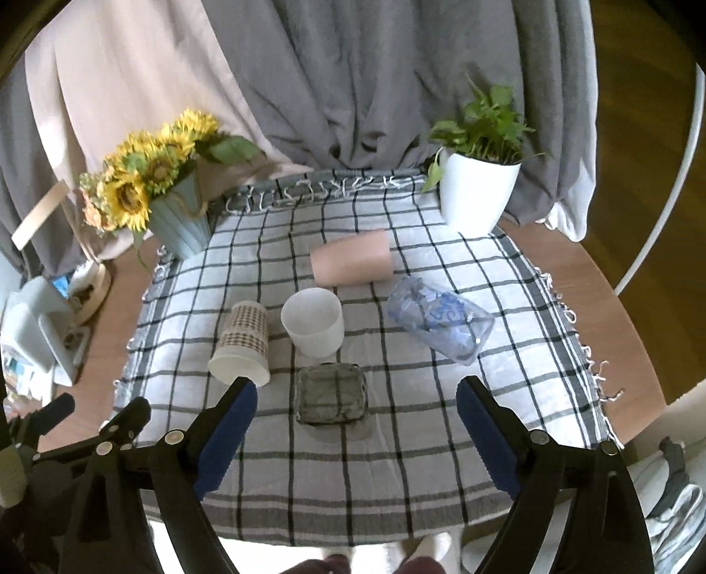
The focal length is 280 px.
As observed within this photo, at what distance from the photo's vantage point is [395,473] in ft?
0.78

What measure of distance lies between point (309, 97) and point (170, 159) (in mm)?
257

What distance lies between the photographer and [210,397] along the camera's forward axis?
303 mm

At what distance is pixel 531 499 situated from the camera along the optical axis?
42 mm

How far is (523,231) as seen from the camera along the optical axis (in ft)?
1.57

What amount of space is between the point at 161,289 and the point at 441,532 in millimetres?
571

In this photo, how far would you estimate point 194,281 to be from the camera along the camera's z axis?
443 mm

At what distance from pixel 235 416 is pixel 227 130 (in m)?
0.55

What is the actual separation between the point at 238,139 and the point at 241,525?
0.59m

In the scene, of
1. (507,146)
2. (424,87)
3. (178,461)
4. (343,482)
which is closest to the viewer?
(178,461)

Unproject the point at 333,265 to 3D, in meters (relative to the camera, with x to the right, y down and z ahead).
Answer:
(-0.026, -0.029, 0.370)

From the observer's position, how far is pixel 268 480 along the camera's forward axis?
236 millimetres

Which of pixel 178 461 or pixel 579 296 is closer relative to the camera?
pixel 178 461

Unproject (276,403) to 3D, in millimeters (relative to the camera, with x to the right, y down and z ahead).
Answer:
(-90, 135, 297)

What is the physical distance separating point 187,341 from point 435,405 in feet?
1.16

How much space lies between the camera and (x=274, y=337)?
14.08 inches

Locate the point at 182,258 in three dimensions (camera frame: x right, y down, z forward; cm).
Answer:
(-34.6, -6.3, 48.8)

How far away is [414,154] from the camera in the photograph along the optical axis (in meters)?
0.55

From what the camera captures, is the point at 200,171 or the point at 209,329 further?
the point at 200,171

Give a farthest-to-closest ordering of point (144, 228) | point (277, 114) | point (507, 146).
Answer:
point (277, 114) → point (507, 146) → point (144, 228)

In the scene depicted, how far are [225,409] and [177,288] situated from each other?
0.45 metres

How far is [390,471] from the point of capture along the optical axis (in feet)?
0.78

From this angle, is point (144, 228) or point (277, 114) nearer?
point (144, 228)
